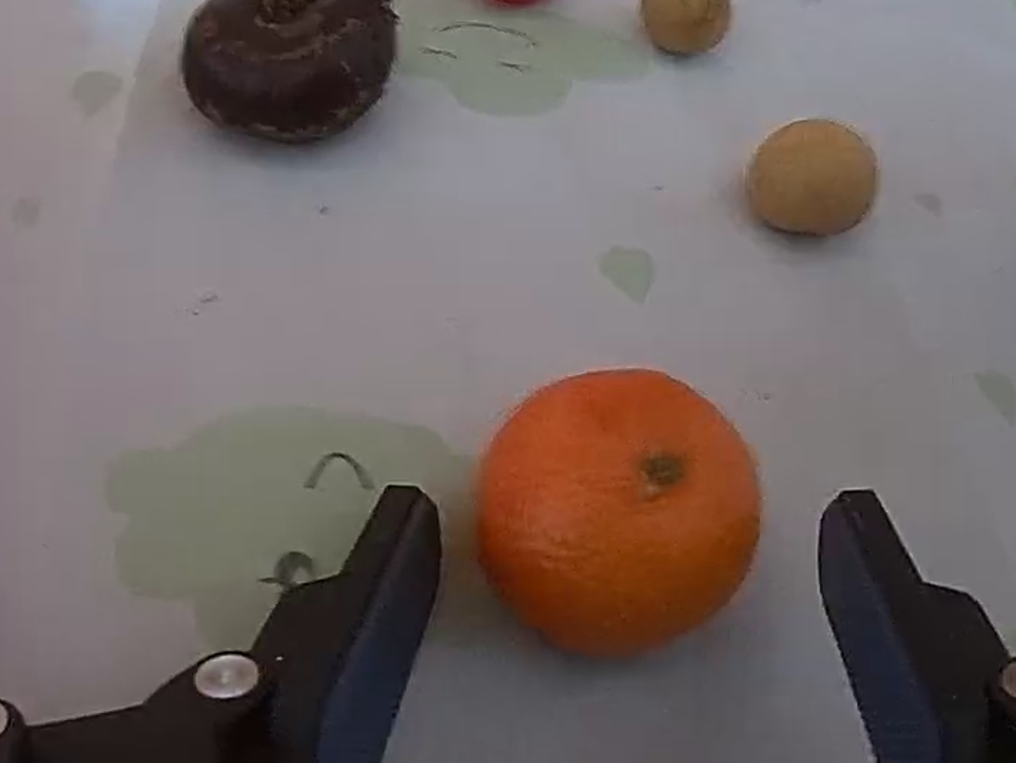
- the orange located at 620,487 physical width: 0.036 m
- the orange located at 620,487 z-depth: 0.104 m
- the dark fruit located at 286,53 range from camera: 0.149 m
